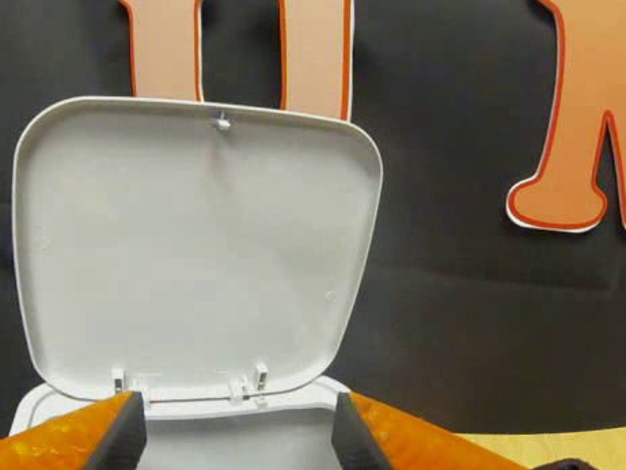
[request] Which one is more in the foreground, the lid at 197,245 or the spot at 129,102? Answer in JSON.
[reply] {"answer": "spot at 129,102"}
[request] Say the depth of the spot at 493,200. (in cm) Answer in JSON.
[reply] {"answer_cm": 47.4}
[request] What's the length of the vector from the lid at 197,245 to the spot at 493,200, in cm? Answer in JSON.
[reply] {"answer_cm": 36.1}
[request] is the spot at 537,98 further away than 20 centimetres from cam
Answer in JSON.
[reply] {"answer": true}
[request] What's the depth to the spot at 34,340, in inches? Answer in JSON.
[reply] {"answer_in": 8.7}
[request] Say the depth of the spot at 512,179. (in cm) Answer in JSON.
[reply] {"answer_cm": 46.2}
